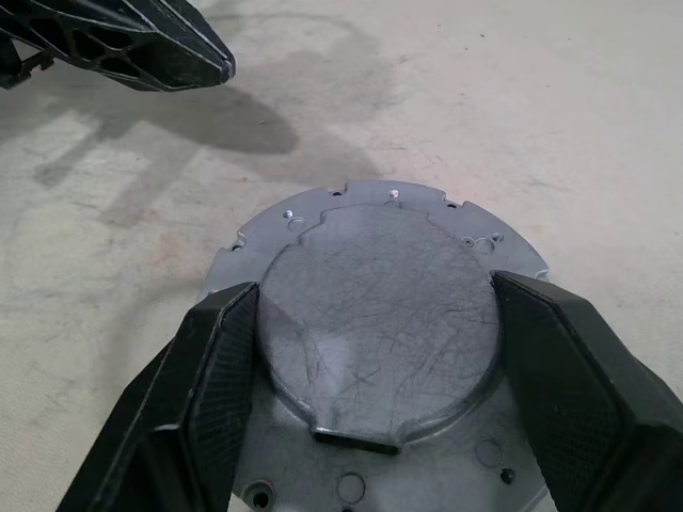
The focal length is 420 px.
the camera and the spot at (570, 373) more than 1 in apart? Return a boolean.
true
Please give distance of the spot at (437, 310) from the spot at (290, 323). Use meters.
A straight line from the spot at (437, 310) to the spot at (290, 323) would be 0.034 m long.
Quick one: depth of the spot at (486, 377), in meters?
The spot at (486, 377) sits 0.089 m from the camera.
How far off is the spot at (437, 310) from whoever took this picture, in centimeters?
The camera sees the spot at (437, 310) at a depth of 9.7 cm.
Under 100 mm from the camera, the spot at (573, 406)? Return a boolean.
true
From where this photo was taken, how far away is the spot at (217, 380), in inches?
Looking through the camera, the spot at (217, 380) is about 2.8 in away.
